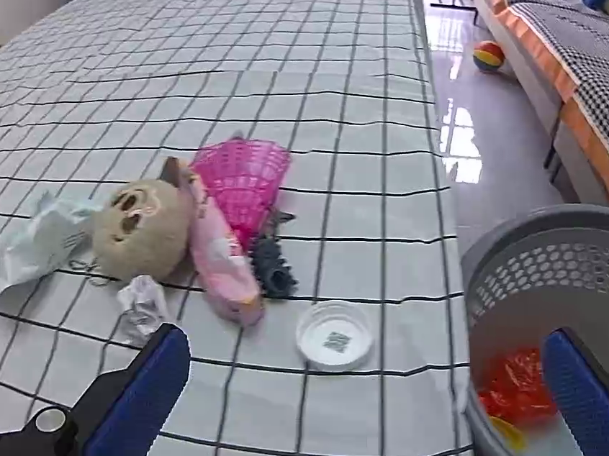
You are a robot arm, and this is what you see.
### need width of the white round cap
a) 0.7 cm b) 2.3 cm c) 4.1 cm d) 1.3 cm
c

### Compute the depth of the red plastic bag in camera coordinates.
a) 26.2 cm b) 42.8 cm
b

